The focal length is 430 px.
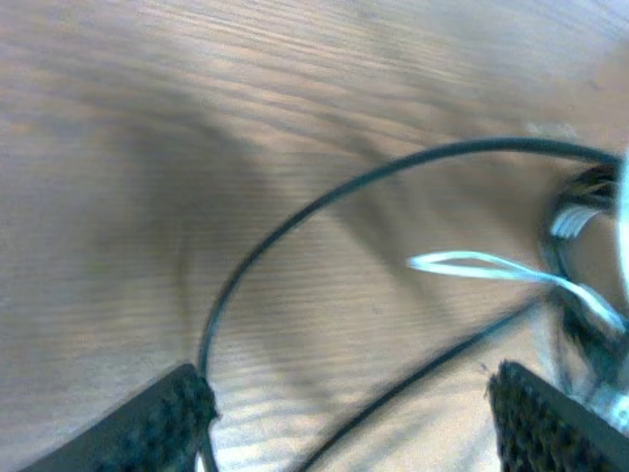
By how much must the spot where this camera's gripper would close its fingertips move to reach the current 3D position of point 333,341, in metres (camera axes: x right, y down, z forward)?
(0.005, 0.028, 0.155)

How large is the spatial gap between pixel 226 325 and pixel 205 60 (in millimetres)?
157

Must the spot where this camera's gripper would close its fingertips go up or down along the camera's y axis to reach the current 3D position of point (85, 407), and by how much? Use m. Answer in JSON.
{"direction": "down", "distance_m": 0.042}

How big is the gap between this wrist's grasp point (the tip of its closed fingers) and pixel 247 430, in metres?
0.15

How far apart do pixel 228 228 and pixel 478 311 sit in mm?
186

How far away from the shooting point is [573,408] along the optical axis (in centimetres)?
6.8

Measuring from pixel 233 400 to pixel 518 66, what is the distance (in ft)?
1.26

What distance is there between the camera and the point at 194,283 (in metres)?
0.23

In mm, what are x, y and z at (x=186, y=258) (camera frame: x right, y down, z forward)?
(-66, 12, 229)

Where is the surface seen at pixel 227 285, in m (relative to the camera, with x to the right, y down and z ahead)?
(-0.046, 0.026, 0.234)

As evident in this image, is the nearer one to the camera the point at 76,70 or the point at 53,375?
the point at 53,375

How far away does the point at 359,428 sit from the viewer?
0.798 ft

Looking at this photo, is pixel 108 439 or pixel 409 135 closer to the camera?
pixel 108 439

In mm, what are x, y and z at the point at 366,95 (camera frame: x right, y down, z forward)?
(38, -102, 307)

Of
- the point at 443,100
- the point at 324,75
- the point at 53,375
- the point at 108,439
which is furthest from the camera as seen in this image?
the point at 443,100

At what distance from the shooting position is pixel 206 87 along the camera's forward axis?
0.26m

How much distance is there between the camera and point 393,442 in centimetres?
24.9

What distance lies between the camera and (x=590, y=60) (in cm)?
45.8

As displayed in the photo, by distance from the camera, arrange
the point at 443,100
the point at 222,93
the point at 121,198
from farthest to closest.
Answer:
the point at 443,100 > the point at 222,93 > the point at 121,198

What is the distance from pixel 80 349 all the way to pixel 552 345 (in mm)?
321

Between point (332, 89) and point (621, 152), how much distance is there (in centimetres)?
35.5

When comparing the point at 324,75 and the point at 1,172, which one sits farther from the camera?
the point at 324,75

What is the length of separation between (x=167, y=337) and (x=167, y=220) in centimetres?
6.0

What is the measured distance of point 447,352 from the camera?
11.05 inches

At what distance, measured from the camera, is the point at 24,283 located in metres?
0.20

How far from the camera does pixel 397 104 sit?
0.32 meters

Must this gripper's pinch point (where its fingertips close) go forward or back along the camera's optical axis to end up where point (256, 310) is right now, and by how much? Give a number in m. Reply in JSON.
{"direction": "forward", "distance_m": 0.141}
